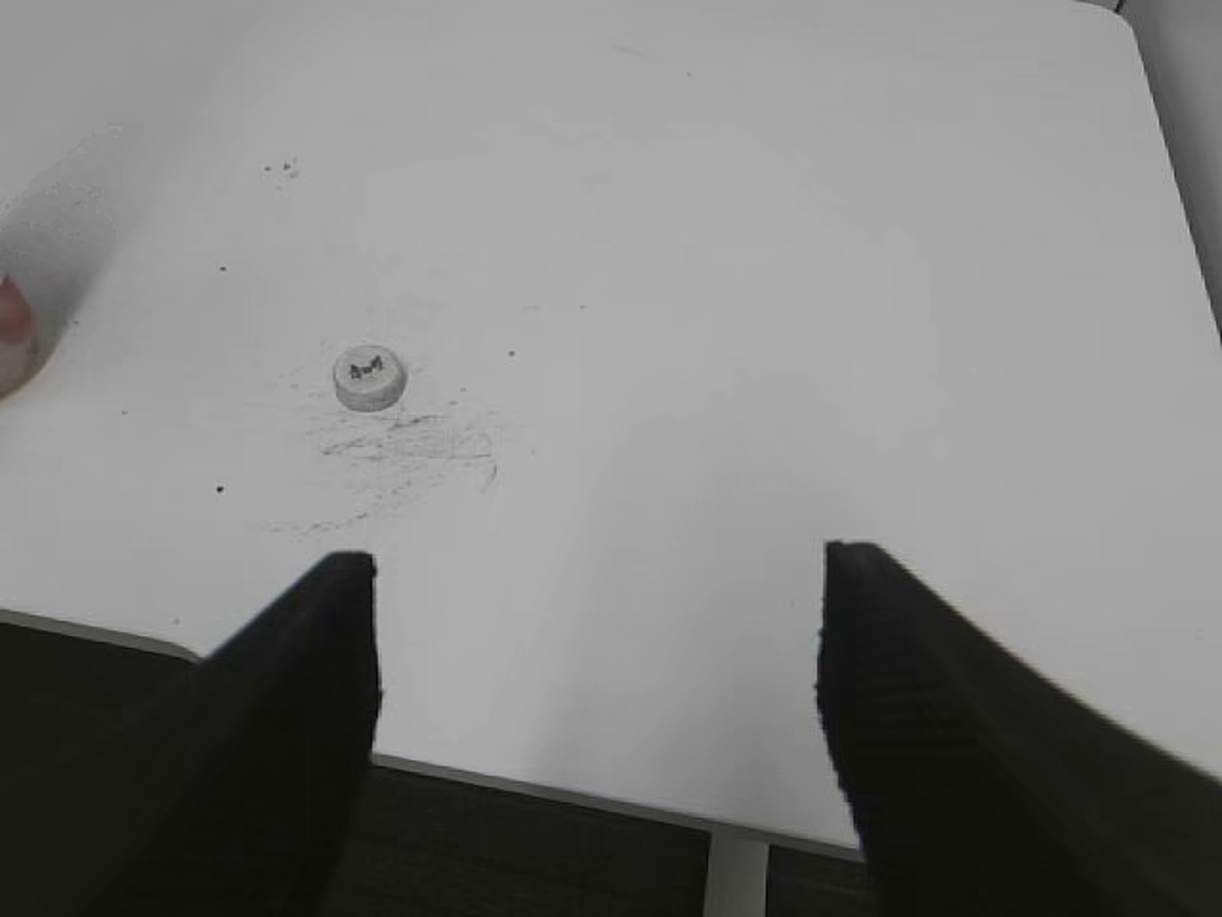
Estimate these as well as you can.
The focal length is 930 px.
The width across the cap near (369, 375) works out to 3 cm.
